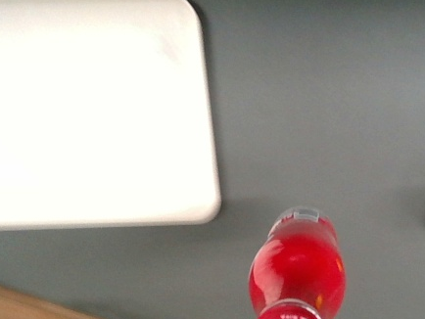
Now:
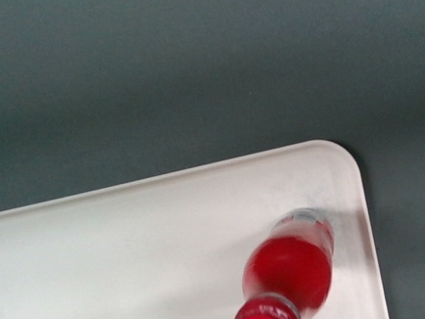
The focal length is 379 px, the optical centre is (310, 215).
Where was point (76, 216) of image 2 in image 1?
out of view
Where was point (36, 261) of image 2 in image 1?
out of view
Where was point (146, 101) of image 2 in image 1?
out of view
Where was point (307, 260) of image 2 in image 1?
moved
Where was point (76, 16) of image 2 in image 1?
out of view
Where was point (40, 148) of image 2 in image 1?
out of view
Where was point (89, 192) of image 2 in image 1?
out of view
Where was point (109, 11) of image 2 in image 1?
out of view
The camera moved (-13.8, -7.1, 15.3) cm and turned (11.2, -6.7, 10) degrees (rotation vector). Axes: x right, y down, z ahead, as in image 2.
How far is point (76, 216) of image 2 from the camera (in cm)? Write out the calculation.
Match in image 1: out of view, so can't triangulate
Depth ≈ 32.3 cm
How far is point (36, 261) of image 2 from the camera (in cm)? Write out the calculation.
Match in image 1: out of view, so can't triangulate
Depth ≈ 33.0 cm
